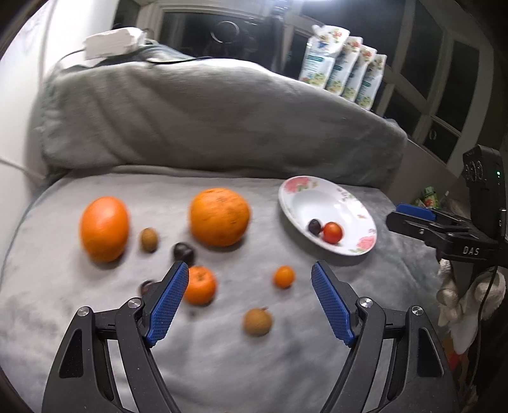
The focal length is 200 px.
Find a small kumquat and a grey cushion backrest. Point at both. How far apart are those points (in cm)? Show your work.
Small kumquat: at (283, 276), depth ≈ 19.8 cm
Grey cushion backrest: at (206, 121), depth ≈ 26.8 cm
Offset across the image ≈ 22.9 cm
Depth offset = 26.8 − 19.8 = 7.0 cm
Total distance = √(offset across the image² + depth offset²) = √(22.9² + 7.0²) = 23.9 cm
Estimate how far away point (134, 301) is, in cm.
7.0
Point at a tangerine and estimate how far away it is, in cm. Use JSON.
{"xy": [201, 285], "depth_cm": 16.3}
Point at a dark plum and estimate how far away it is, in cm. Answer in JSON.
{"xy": [314, 226], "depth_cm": 26.8}
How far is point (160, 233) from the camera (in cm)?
22.5
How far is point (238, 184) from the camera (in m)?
0.336
